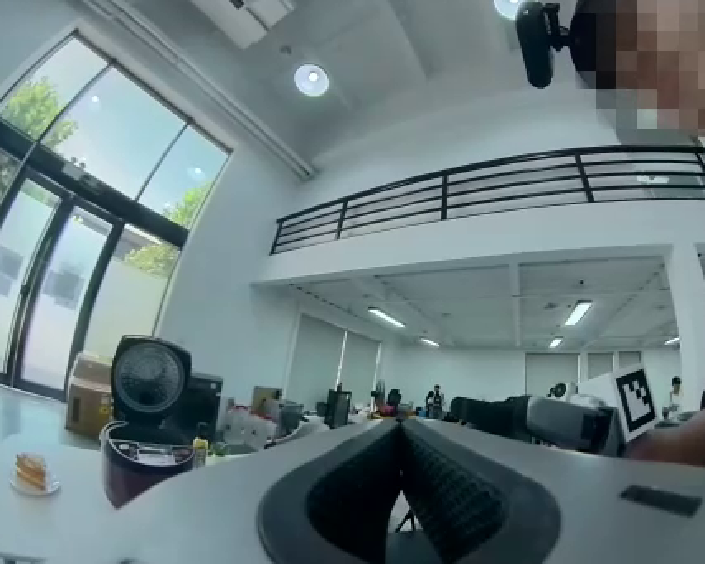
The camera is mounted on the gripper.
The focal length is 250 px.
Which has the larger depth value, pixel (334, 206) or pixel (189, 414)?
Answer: pixel (334, 206)
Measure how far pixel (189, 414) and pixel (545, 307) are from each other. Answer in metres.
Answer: approx. 5.12 meters
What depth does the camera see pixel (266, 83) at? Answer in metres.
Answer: approx. 4.18 meters
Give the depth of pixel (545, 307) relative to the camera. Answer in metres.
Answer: approx. 3.17 meters
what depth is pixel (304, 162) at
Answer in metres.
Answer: approx. 4.78 meters
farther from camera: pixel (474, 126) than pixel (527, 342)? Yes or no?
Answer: no
